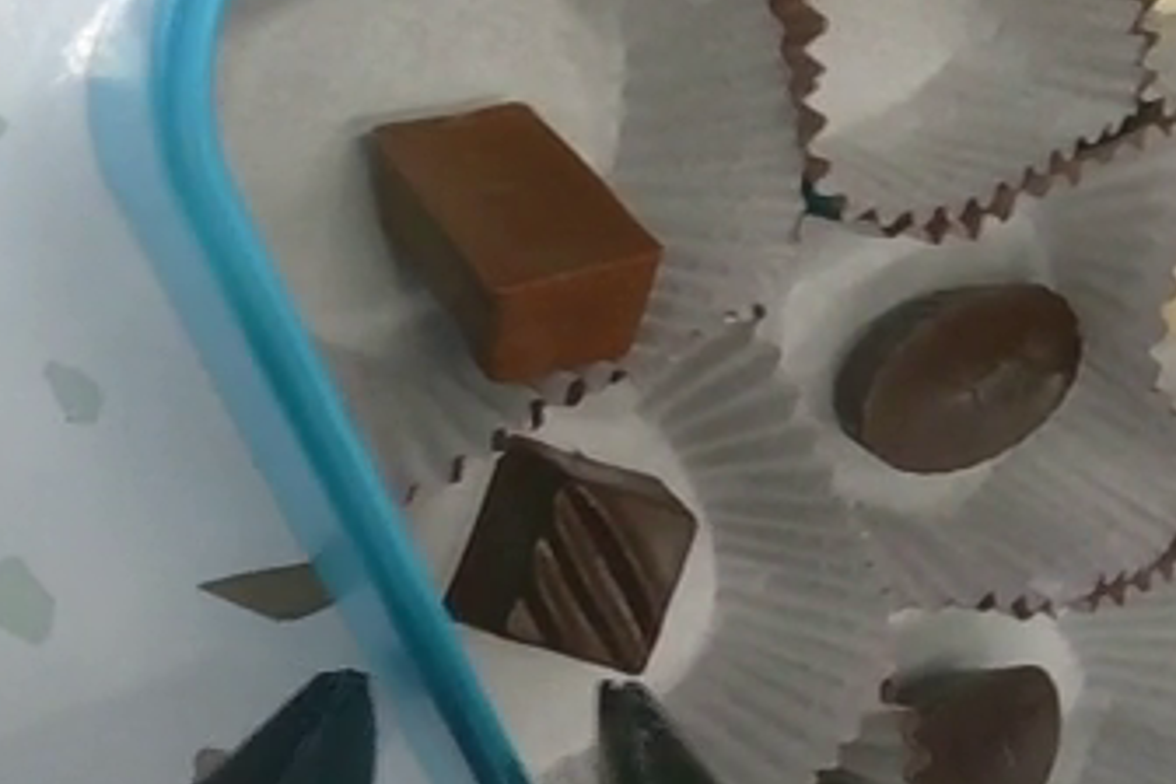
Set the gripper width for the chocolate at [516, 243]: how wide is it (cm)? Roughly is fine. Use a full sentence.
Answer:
The chocolate at [516, 243] is approximately 2 cm in width.
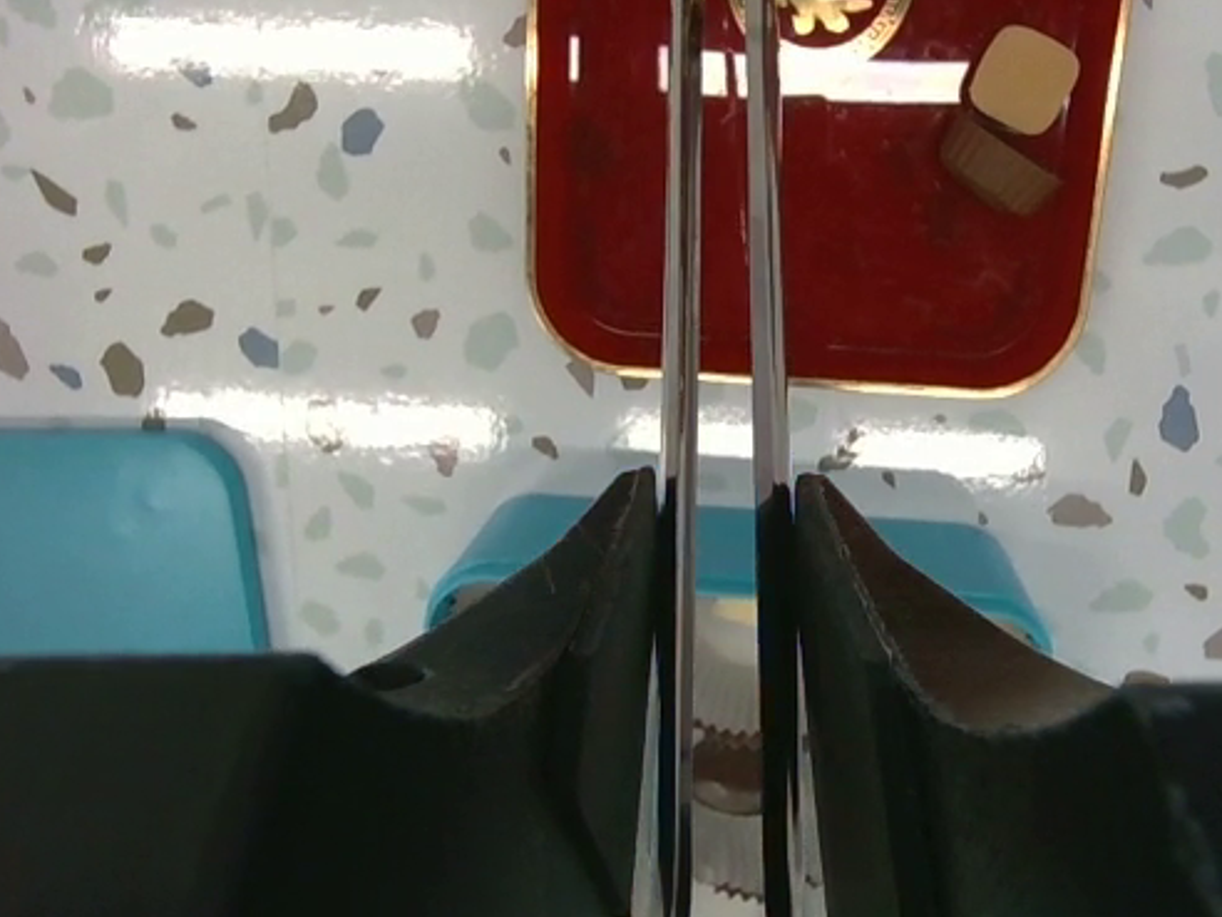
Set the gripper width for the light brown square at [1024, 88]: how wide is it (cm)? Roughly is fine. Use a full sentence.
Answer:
The light brown square at [1024, 88] is approximately 3 cm in width.
